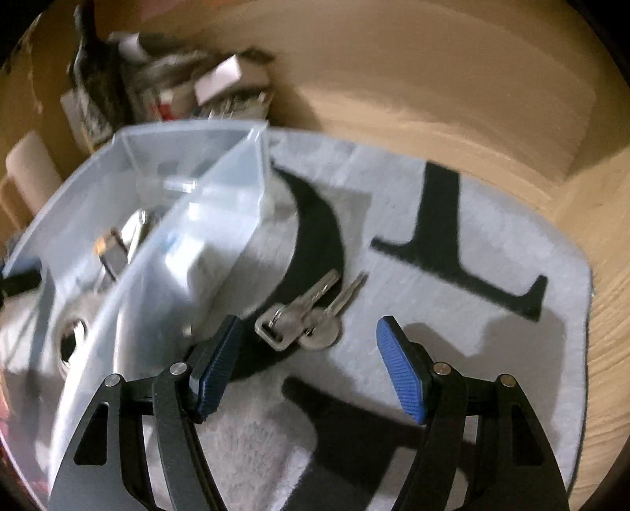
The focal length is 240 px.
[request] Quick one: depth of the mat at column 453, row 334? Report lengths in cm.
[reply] 13.1 cm
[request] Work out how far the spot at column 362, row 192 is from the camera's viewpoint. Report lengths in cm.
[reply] 20.5 cm
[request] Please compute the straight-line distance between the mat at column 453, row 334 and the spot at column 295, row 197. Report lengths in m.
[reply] 0.162 m
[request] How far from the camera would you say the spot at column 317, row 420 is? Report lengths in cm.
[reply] 10.6 cm
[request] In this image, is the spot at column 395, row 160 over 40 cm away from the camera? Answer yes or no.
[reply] No
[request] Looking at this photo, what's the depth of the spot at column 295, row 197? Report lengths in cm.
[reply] 20.2 cm
